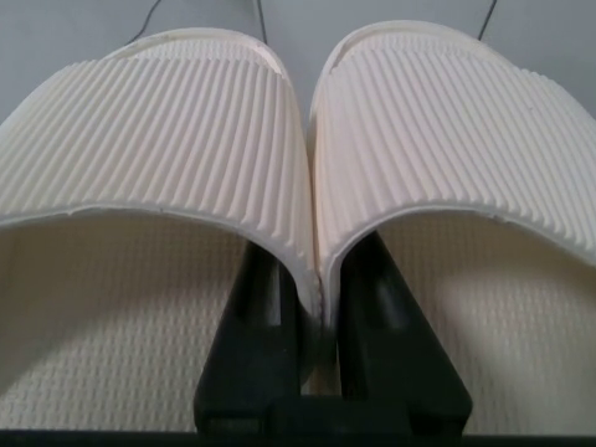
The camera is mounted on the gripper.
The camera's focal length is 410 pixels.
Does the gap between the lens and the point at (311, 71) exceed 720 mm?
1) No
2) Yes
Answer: 1)
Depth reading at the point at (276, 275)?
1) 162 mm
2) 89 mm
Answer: 2)
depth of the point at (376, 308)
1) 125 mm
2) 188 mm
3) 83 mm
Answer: 3)
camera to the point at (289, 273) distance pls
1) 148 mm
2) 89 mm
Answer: 2)
